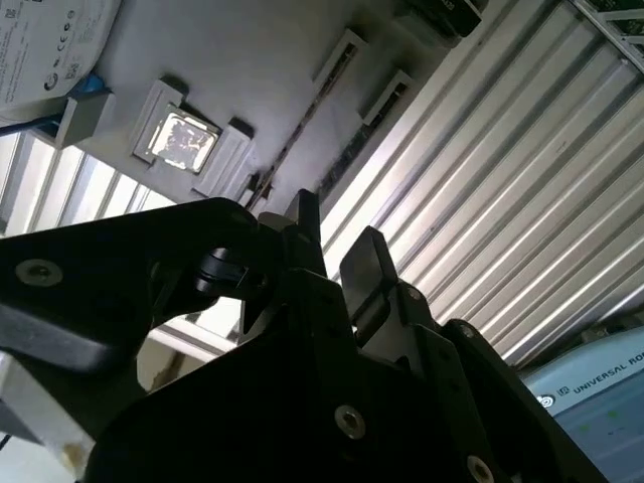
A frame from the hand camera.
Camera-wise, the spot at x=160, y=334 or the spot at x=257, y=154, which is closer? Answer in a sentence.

Of the spot at x=160, y=334 and the spot at x=257, y=154, the shallower in depth is the spot at x=257, y=154.

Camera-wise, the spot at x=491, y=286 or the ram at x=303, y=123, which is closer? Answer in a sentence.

Of the spot at x=491, y=286 and the ram at x=303, y=123, the shallower in depth is the ram at x=303, y=123.

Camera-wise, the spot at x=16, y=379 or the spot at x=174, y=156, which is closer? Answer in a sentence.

Of the spot at x=16, y=379 and the spot at x=174, y=156, the shallower in depth is the spot at x=16, y=379.

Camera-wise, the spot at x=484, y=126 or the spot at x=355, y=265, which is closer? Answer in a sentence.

Of the spot at x=484, y=126 and the spot at x=355, y=265, the shallower in depth is the spot at x=355, y=265.

